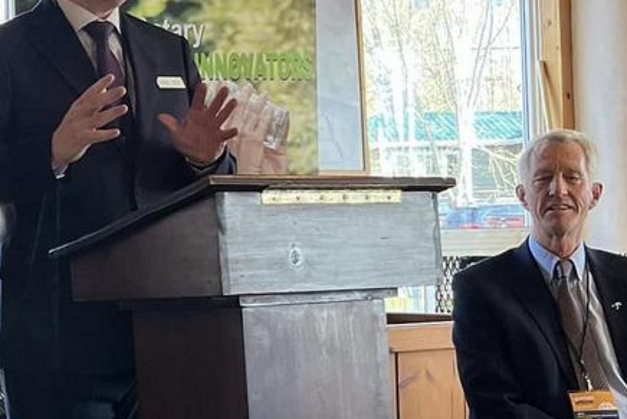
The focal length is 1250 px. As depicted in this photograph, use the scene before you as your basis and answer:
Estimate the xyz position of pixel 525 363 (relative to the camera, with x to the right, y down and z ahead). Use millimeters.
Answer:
(466, 338, 2767)

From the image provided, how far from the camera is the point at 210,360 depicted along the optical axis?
4.44 feet

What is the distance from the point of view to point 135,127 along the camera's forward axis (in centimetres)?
173

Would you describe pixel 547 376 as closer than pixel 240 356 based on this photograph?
No

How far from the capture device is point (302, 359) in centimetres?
133

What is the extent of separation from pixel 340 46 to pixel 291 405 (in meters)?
2.70

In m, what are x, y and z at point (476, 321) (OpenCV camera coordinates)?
(0.37, 0.25, 2.83)

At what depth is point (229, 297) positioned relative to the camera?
127 cm

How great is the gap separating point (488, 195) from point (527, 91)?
489 millimetres

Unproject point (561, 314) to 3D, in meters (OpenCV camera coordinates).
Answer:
(0.57, 0.24, 2.87)

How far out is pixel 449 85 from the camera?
4.71m

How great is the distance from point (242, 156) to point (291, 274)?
1.81 meters

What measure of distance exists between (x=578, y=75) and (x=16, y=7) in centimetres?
262

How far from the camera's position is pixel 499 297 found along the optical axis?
283 centimetres

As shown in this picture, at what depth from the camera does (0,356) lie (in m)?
1.69

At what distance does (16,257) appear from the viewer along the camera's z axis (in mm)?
1731

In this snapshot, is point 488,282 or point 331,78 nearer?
point 488,282

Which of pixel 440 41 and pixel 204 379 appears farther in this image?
pixel 440 41

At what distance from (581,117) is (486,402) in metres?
2.37

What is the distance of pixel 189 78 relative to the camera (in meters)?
1.89

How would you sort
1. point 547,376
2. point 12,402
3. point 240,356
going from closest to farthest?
point 240,356 < point 12,402 < point 547,376

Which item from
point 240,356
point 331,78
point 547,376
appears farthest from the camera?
point 331,78

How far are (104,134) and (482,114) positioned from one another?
11.2 ft
